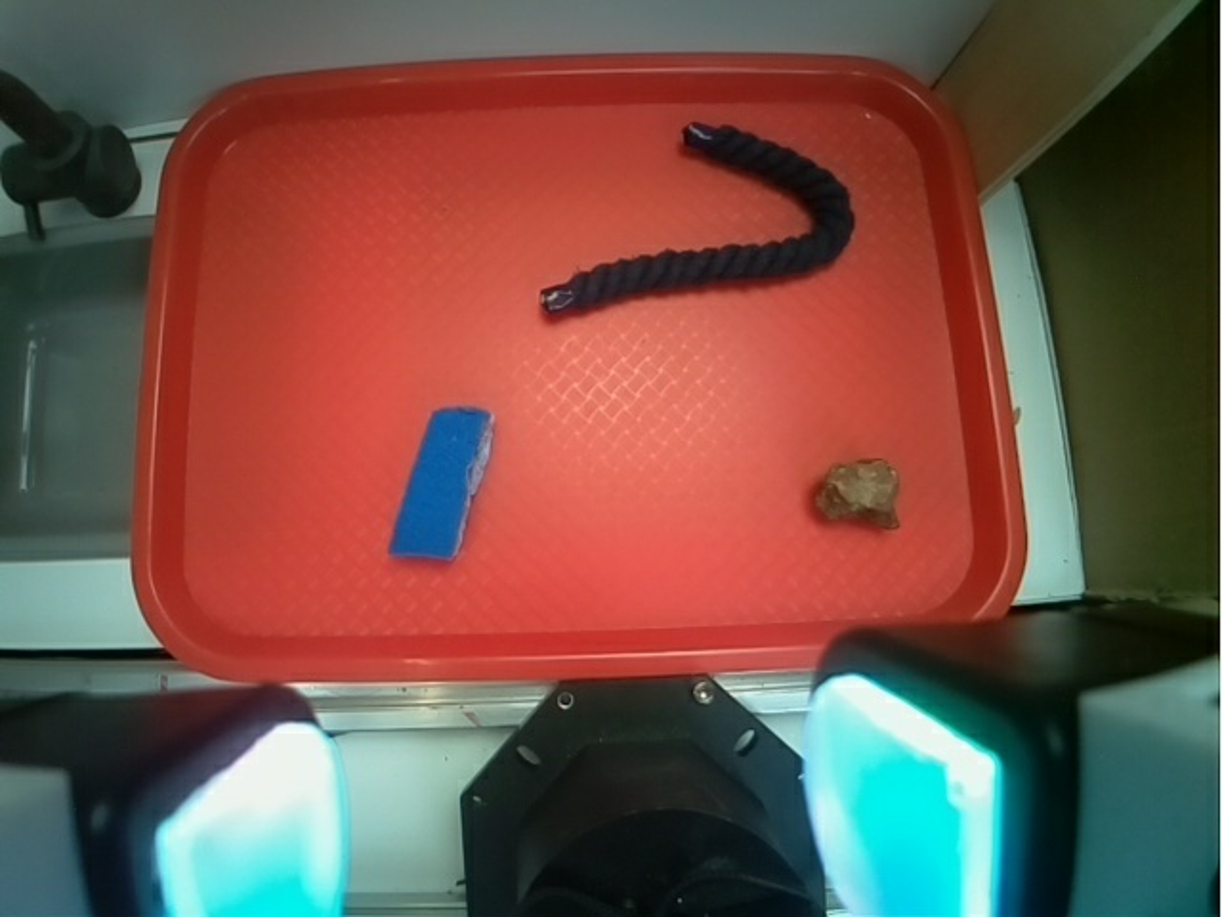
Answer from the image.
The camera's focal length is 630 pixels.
Which way does the rock travel if it's shoved outward, away from the photo's middle, left or right? Answer: right
Of the two upright gridlines in a rule-of-thirds overlay, which one, right or left, is closer to the rock? Answer: right
At the same distance, could all of the red tray at (289, 289) be captured in a frame sized to just contain the blue sponge? Answer: no
Would it be a mistake to say the blue sponge is smaller than the red tray at (289, 289)? Answer: no
Pulling the red tray at (289, 289) toward the side edge of the photo it's closest to: left or right? Answer: left
